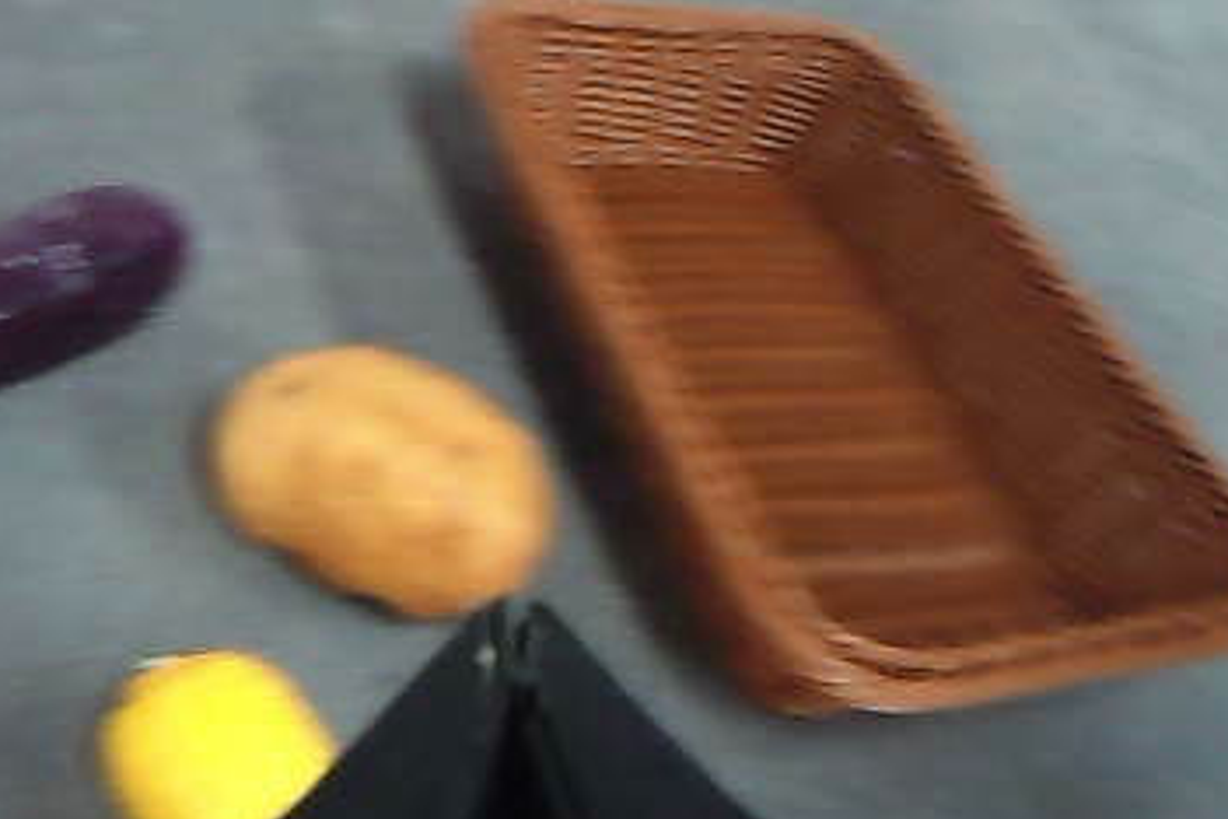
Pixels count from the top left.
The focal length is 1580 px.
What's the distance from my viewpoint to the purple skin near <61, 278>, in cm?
42.8 centimetres.
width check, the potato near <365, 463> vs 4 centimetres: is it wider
Yes.
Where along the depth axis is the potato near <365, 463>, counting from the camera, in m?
0.398 metres.
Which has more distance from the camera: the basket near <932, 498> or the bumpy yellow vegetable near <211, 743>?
The basket.
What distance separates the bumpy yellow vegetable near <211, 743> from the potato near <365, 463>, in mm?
85 millimetres.
